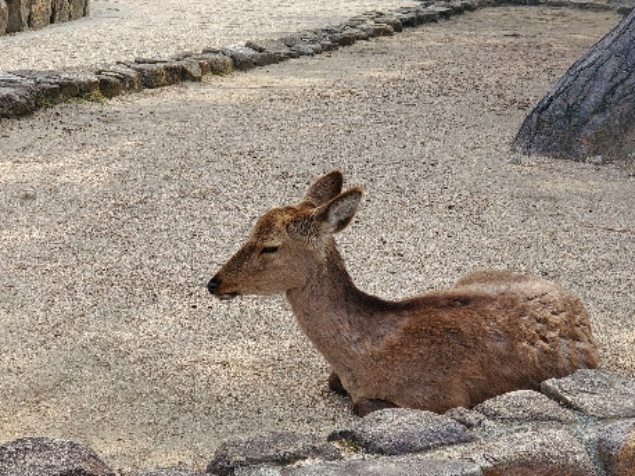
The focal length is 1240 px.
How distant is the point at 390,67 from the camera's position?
1174 centimetres

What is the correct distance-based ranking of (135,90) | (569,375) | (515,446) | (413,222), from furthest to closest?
(135,90)
(413,222)
(569,375)
(515,446)

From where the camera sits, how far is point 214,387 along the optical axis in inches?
185

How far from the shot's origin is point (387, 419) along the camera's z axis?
3499 mm

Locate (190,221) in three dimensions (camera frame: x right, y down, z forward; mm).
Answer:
(-694, -91, 6788)

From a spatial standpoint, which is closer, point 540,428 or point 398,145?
point 540,428

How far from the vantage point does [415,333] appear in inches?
170

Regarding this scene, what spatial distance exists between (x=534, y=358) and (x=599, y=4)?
1354 centimetres

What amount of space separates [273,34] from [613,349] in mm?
9416

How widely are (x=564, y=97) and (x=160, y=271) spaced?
369 cm

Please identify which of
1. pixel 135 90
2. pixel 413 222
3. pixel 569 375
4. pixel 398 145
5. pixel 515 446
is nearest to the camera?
pixel 515 446

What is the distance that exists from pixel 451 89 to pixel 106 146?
3.54m

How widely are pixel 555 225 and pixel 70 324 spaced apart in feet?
9.56

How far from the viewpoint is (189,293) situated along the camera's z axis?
5.73 metres

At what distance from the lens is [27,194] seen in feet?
23.5

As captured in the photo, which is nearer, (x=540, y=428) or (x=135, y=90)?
(x=540, y=428)

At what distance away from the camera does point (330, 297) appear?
443 cm

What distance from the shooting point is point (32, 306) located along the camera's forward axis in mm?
5499

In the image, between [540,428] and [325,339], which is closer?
[540,428]

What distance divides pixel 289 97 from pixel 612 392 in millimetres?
6706

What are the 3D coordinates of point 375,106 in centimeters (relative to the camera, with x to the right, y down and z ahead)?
(46, -105, 990)

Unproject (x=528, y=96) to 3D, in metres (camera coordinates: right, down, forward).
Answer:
(1.79, -1.19, 10.47)

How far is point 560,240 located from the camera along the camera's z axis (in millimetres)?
6628
